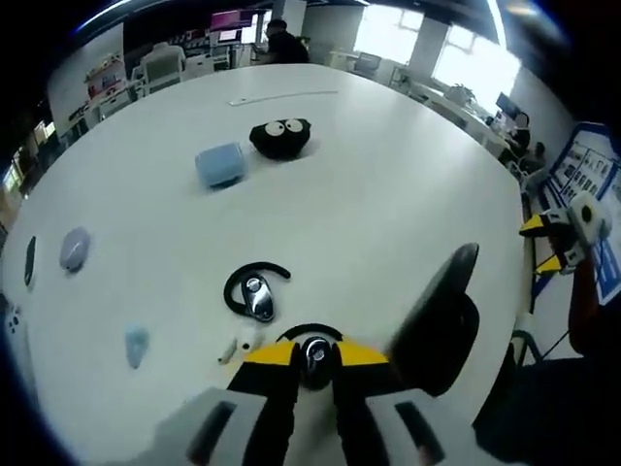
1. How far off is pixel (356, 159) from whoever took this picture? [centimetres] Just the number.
24.5
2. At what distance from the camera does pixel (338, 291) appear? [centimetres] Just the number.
14.6
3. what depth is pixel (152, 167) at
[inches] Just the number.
7.7
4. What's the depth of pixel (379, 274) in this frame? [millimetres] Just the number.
159
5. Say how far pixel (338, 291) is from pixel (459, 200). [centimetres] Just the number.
24.0
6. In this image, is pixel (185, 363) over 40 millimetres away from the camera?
Yes
